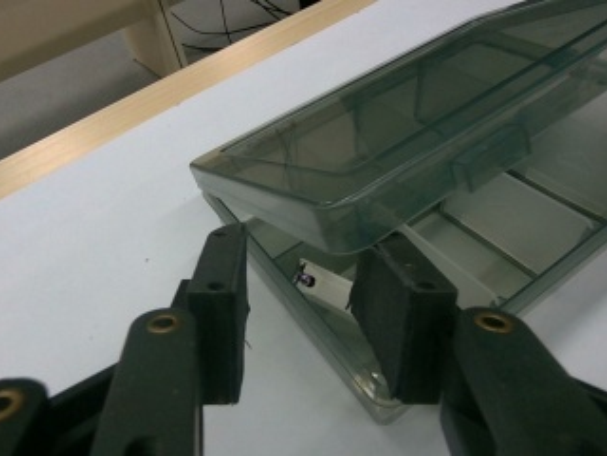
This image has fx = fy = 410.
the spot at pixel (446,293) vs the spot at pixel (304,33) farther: The spot at pixel (304,33).
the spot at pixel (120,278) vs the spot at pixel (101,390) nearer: The spot at pixel (101,390).
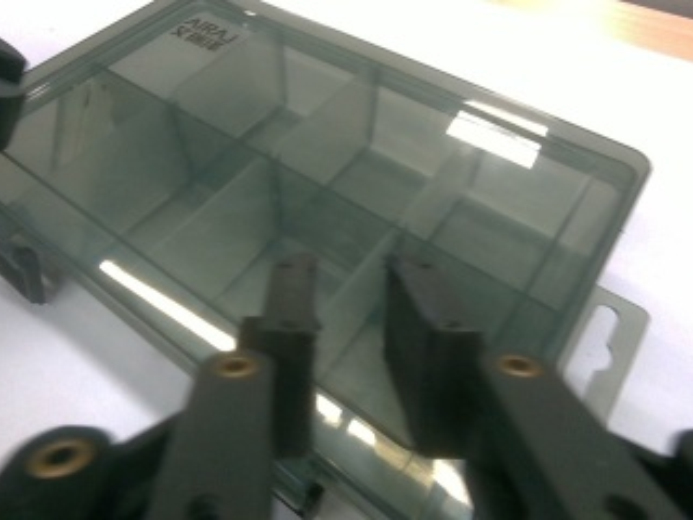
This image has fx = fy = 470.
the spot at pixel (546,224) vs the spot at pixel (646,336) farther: The spot at pixel (646,336).
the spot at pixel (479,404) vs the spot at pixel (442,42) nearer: The spot at pixel (479,404).
